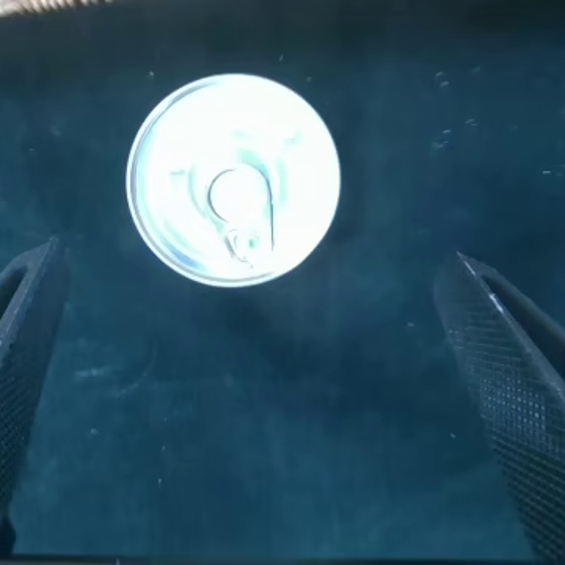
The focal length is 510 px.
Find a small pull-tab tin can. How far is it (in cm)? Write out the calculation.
Location: (233, 173)
Edges: (127, 181), (339, 181)
Size in pixels = 339 - 127 = 212 px
Actual size ≈ 6.5 cm
Distance = focal length · actual size / size in pixels = 510 · 6.5 / 212 = 15.6 cm
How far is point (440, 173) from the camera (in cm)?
19.2
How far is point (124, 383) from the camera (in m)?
0.226
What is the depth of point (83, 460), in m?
0.242
